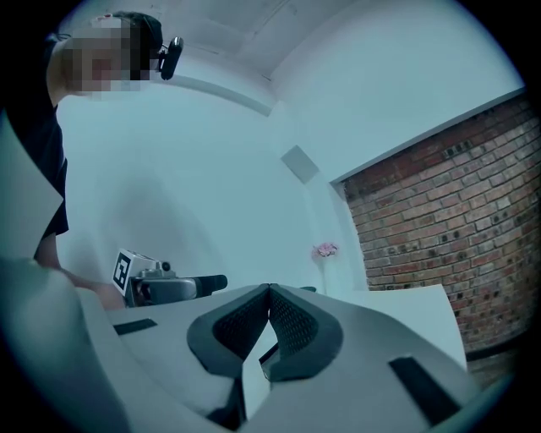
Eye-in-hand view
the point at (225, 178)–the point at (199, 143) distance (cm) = 20.6
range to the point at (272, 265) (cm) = 50.0
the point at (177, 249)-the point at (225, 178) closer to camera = point at (177, 249)
